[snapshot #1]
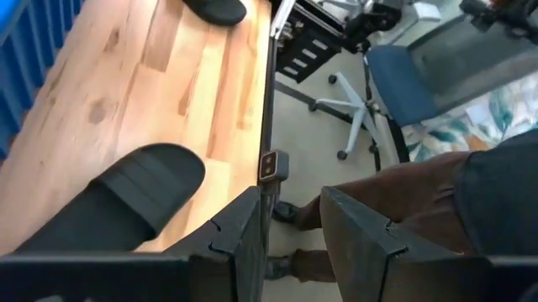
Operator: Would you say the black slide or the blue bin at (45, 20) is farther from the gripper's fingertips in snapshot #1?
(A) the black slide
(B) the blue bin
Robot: B
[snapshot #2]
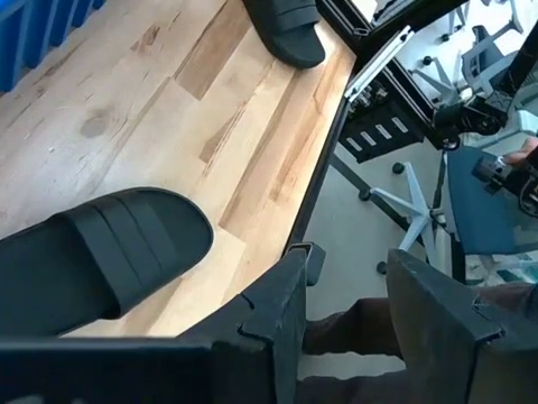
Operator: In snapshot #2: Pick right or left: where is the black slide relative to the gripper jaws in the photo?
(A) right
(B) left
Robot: B
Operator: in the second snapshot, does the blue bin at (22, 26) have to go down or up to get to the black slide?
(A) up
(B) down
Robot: B
